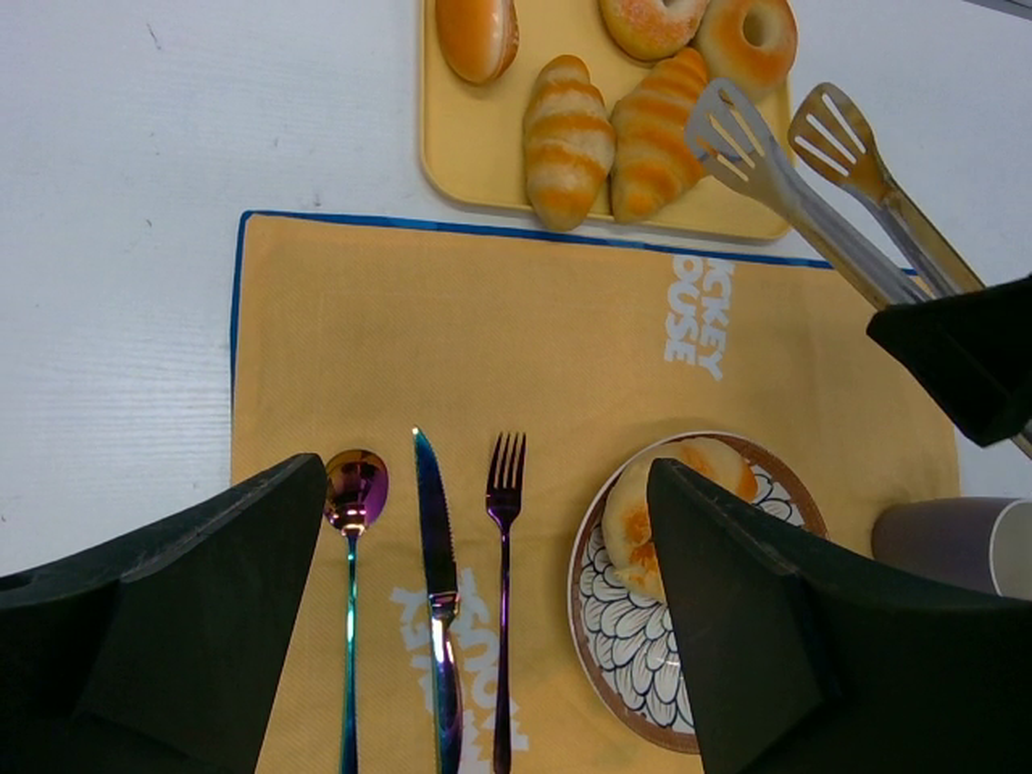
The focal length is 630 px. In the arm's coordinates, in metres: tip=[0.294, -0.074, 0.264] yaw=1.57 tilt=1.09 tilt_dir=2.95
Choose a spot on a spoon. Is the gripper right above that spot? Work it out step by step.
Spoon: at (357, 474)
Spot straight below the gripper: (365, 489)
Gap right in the picture ~ -0.005 m
Gap up in the picture ~ 0.008 m
Picture right, in the arm's axes = (cos(yaw), sin(yaw)) = (cos(1.57), sin(1.57)) = (0.001, 1.000)
Picture up, in the arm's axes = (-sin(yaw), cos(yaw)) = (-1.000, 0.001)
Move = gap right * picture right + gap up * picture up = -0.005 * (0.001, 1.000) + 0.008 * (-1.000, 0.001) = (-0.008, -0.005) m
Target = tip + move = (0.294, -0.074) + (-0.008, -0.005) = (0.286, -0.079) m
Length of the move = sqrt((-0.008)**2 + (-0.005)**2) = 0.009 m
Lined up (within 0.02 m)? 0.009 < 0.02, so yes
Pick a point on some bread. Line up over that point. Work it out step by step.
Bread: at (568, 133)
Spot straight below the gripper: (365, 489)
Gap right in the picture ~ 0.114 m
Gap up in the picture ~ 0.229 m
Picture right, in the arm's axes = (cos(yaw), sin(yaw)) = (cos(1.57), sin(1.57)) = (0.001, 1.000)
Picture up, in the arm's axes = (-sin(yaw), cos(yaw)) = (-1.000, 0.001)
Move = gap right * picture right + gap up * picture up = 0.114 * (0.001, 1.000) + 0.229 * (-1.000, 0.001) = (-0.229, 0.114) m
Target = tip + move = (0.294, -0.074) + (-0.229, 0.114) = (0.065, 0.040) m
Length of the move = sqrt((-0.229)**2 + 0.114**2) = 0.256 m
Lined up to begin with (within 0.02 m)? 0.256 >= 0.02, so no
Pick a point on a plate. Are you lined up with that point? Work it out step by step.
Plate: at (621, 629)
Spot straight below the gripper: (365, 489)
Gap right in the picture ~ 0.170 m
Gap up in the picture ~ -0.088 m
Picture right, in the arm's axes = (cos(yaw), sin(yaw)) = (cos(1.57), sin(1.57)) = (0.001, 1.000)
Picture up, in the arm's axes = (-sin(yaw), cos(yaw)) = (-1.000, 0.001)
Move = gap right * picture right + gap up * picture up = 0.170 * (0.001, 1.000) + (-0.088) * (-1.000, 0.001) = (0.088, 0.170) m
Target = tip + move = (0.294, -0.074) + (0.088, 0.170) = (0.382, 0.096) m
Length of the move = sqrt(0.088**2 + 0.170**2) = 0.191 m
Lined up (within 0.02 m)? 0.191 >= 0.02, so no
